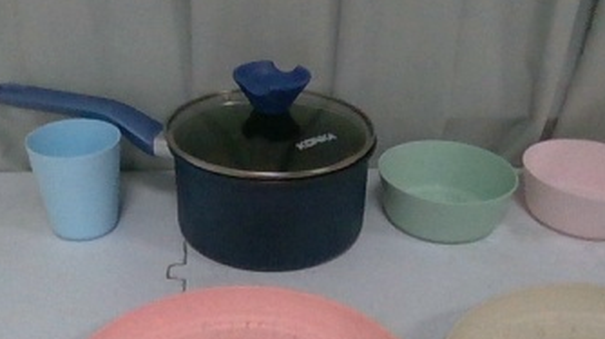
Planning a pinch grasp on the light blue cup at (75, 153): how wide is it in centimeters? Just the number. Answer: 6.4
